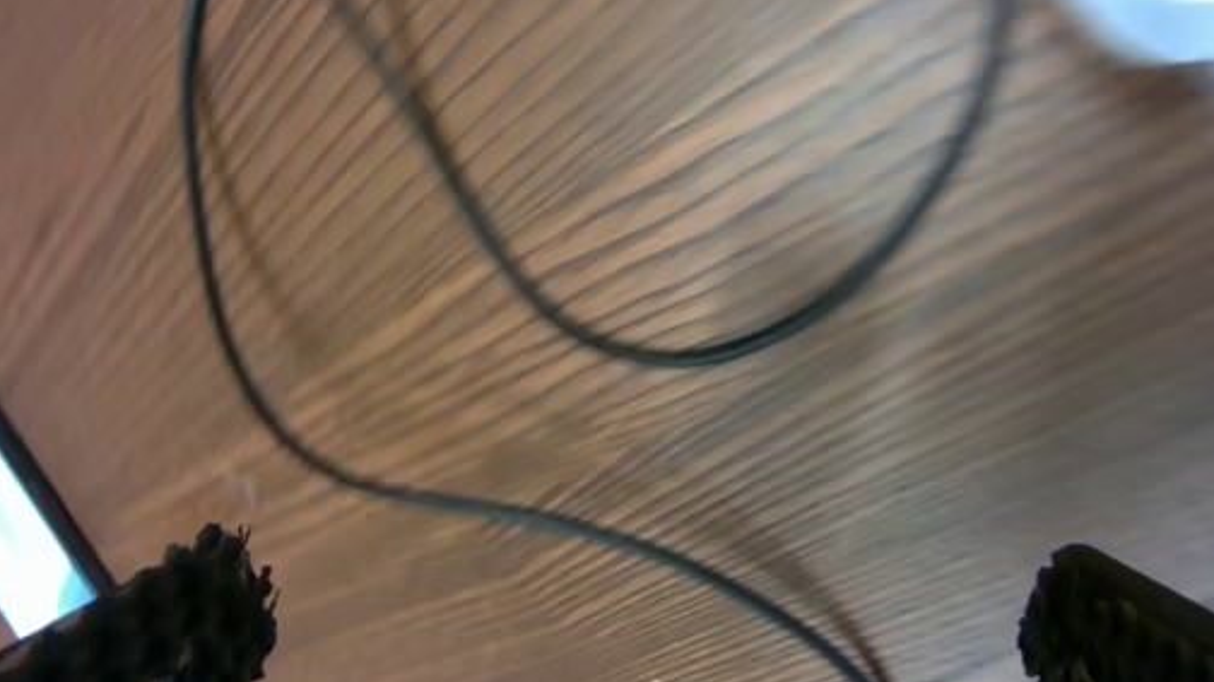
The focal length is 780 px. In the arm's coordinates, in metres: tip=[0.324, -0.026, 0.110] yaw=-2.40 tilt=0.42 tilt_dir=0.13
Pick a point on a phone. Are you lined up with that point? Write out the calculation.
Phone: at (34, 562)
Going straight down, the gripper lands at: (828, 347)
Error right in the picture ≈ -0.351 m
Error up in the picture ≈ -0.134 m
Picture right, in the arm's axes = (cos(yaw), sin(yaw)) = (cos(-2.40), sin(-2.40)) = (-0.737, -0.675)
Picture up, in the arm's axes = (-sin(yaw), cos(yaw)) = (0.675, -0.737)
Move = error right · picture right + error up · picture up = -0.351 · (-0.737, -0.675) + (-0.134) · (0.675, -0.737) = (0.168, 0.336) m
Target = tip + move = (0.324, -0.026) + (0.168, 0.336) = (0.492, 0.310) m
Length of the move = √(0.168² + 0.336²) = 0.376 m
Lined up (within 0.02 m)? 0.376 ≥ 0.02, so no
